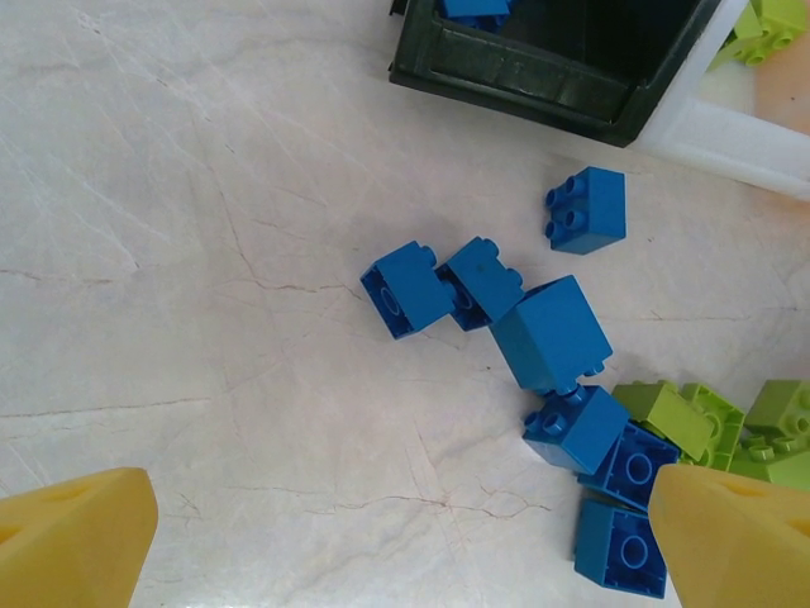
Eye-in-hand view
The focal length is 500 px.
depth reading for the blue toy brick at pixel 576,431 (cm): 19.9
